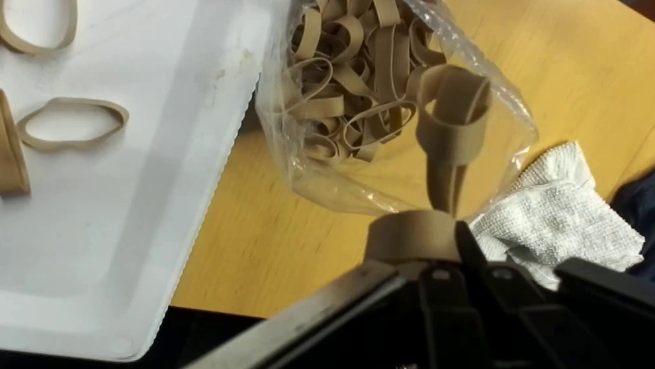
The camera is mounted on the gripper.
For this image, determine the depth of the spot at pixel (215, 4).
about 26.9cm
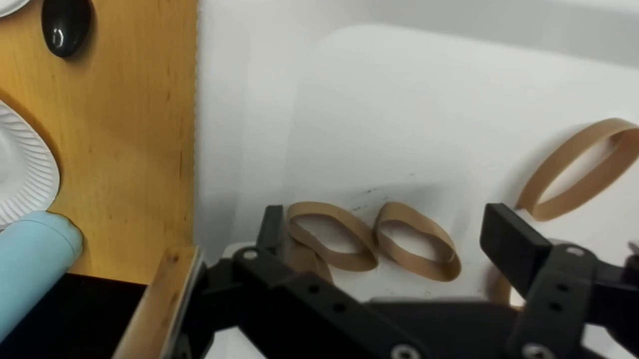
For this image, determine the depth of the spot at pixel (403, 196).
about 18.2cm
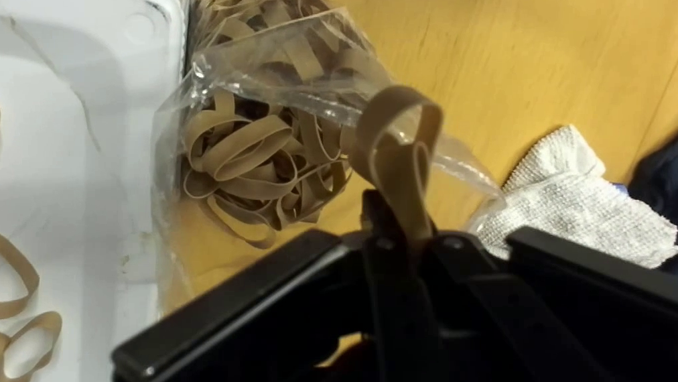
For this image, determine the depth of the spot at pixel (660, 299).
about 10.6cm
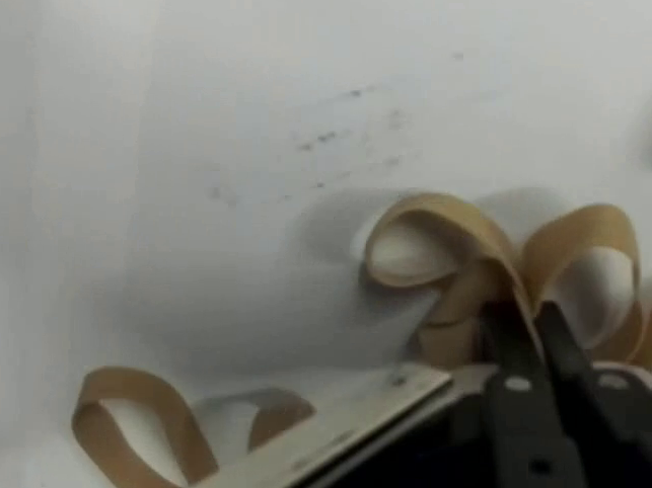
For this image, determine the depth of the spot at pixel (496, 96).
about 15.5cm
